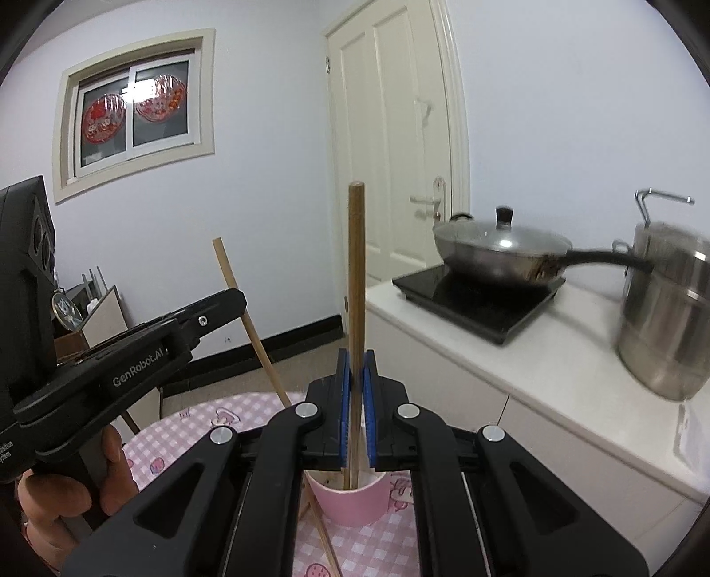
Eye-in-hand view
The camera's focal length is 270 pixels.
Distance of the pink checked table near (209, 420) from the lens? Approx. 36.7 cm.
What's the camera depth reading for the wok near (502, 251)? Approx. 40.6 cm.
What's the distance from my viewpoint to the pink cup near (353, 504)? Approx. 18.4 cm.
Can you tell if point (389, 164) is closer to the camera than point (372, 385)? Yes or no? No.
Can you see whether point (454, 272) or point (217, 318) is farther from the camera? Point (454, 272).
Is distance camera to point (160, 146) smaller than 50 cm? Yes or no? No.
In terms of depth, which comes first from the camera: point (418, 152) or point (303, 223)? Point (418, 152).
